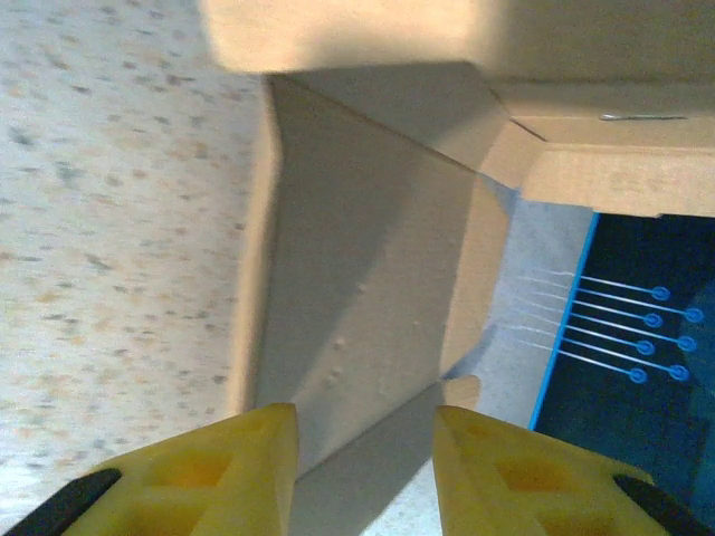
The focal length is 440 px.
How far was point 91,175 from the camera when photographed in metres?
0.109

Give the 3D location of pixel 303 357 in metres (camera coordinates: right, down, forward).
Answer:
(-0.023, 0.039, 0.187)

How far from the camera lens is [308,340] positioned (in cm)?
18.7

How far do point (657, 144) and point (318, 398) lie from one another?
9.43 inches

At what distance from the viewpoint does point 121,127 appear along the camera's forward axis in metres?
0.113

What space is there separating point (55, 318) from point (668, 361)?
628mm

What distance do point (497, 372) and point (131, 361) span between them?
336 millimetres

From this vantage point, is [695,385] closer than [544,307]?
No

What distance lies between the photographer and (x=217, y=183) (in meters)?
0.138

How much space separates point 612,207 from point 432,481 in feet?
0.765

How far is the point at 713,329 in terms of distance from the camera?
1.681 ft

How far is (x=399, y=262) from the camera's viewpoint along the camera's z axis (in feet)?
0.740

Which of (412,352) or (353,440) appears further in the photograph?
(412,352)

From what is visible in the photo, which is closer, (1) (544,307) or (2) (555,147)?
(2) (555,147)

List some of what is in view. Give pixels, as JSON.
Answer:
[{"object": "creased box panel", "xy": [369, 257]}]

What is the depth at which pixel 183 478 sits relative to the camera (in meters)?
0.071

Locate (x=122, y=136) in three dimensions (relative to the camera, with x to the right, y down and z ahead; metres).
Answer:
(-0.062, -0.034, 0.113)

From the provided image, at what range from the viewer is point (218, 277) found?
145mm
